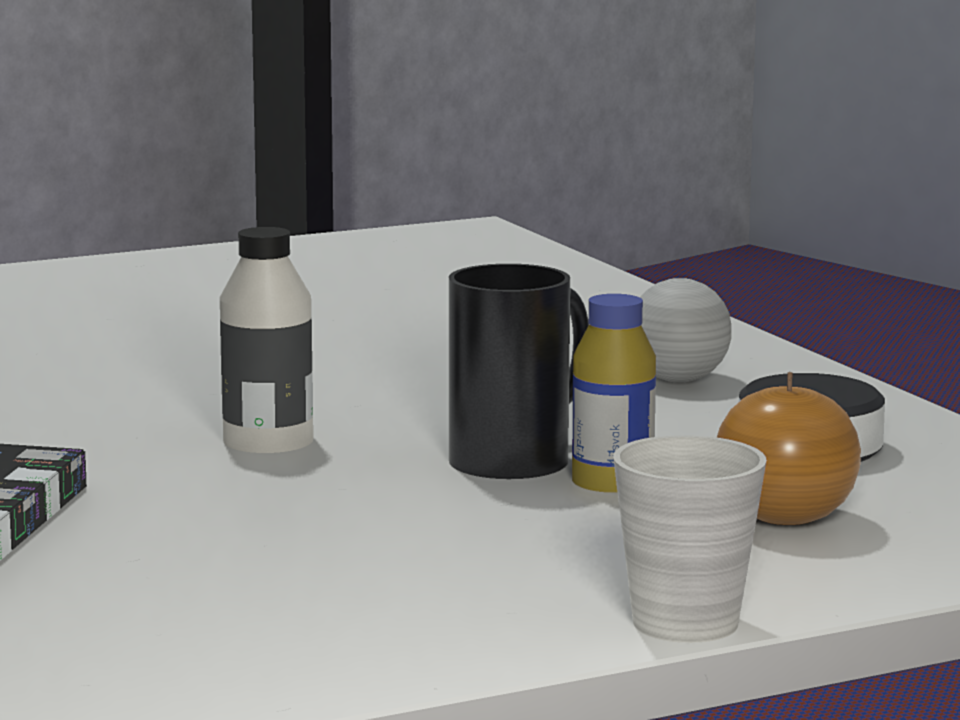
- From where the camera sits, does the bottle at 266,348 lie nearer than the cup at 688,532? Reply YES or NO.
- NO.
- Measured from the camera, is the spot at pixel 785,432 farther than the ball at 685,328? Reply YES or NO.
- NO.
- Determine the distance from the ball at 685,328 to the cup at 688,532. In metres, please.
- Approximately 0.43 metres.
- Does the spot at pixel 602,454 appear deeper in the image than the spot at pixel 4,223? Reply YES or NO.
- NO.
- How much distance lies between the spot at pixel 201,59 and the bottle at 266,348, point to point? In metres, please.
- About 3.17 metres, straight-line.
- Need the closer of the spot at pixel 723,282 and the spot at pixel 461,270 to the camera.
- The spot at pixel 461,270 is closer to the camera.
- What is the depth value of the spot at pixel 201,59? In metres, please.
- 4.55 metres from the camera.
